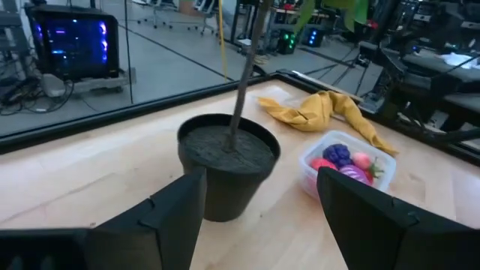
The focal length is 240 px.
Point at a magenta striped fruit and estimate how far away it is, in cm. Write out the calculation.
Position in the image: (357, 171)
Opposite edges: (343, 166), (368, 179)
Apparent span = sqrt((368 - 343)^2 + (179 - 166)^2) = 28 px
Real span: about 4.1 cm
Depth = focal length * real span / apparent span = 240 * 4.1 / 28 = 35.1 cm
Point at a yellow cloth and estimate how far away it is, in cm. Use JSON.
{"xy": [309, 118], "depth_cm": 55.7}
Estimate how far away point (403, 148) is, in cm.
58.4
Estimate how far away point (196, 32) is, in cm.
417.8
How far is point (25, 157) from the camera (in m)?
0.321
